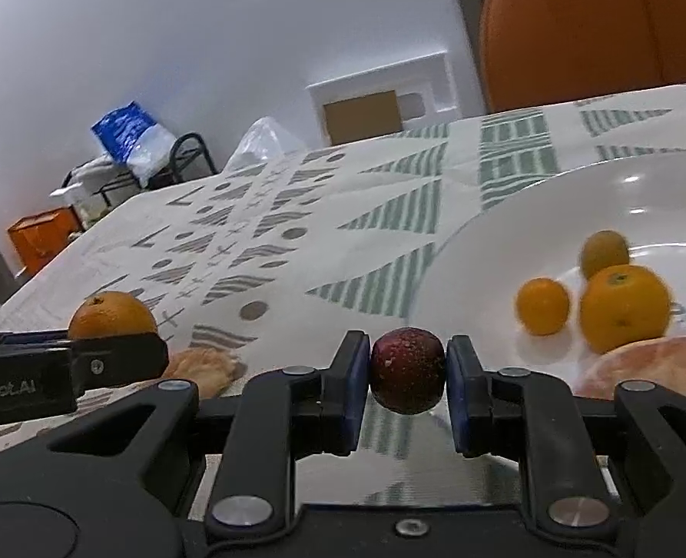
1. Which of the spot at pixel [256, 145] and the spot at pixel [23, 234] is at the greater distance from the camera?
1) the spot at pixel [23, 234] 2) the spot at pixel [256, 145]
1) the spot at pixel [23, 234]
2. Report the depth value at the spot at pixel [165, 456].
1) 12.8 cm 2) 21.2 cm 3) 4.6 cm 4) 7.7 cm
4) 7.7 cm
3. Taking 15 cm as the threshold, is the spot at pixel [596, 420] beyond it from the camera?
1) No 2) Yes
1) No
4. distance from camera to the spot at pixel [558, 460]?
1) 13.0 cm 2) 3.6 cm 3) 24.7 cm 4) 6.9 cm
4) 6.9 cm
5. Camera-wise, the spot at pixel [419, 267] or the spot at pixel [362, 94], which is closer?
1) the spot at pixel [362, 94] 2) the spot at pixel [419, 267]
2) the spot at pixel [419, 267]
